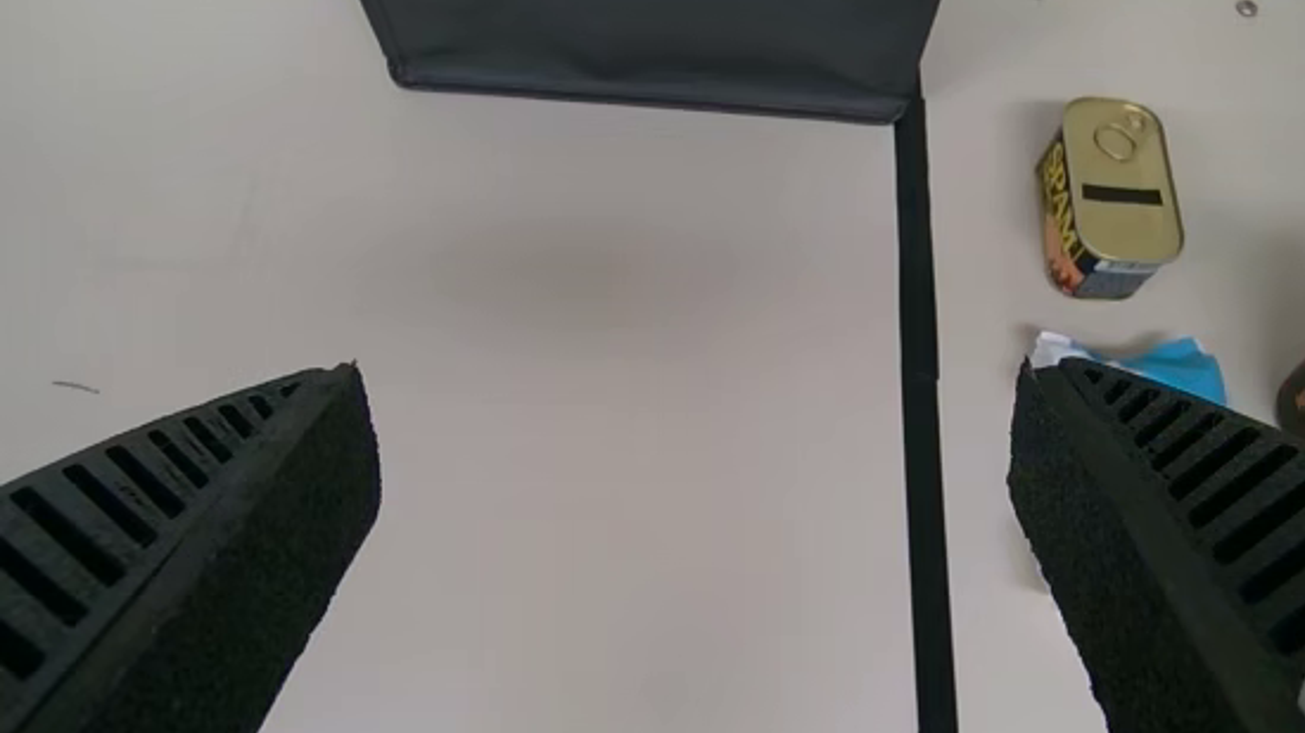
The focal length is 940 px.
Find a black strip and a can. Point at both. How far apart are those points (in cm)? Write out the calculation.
Black strip: at (914, 224), depth ~ 51.0 cm
Can: at (1104, 174), depth ~ 48.1 cm
Difference across the image ~ 9.6 cm
Depth difference = 51.0 - 48.1 = 2.9 cm
Straight-line distance = sqrt(difference across the image**2 + depth difference**2) = sqrt(9.6**2 + 2.9**2) = 10.0 cm
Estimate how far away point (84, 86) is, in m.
0.513
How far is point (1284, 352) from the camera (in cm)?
49.5
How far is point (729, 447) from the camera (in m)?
0.451
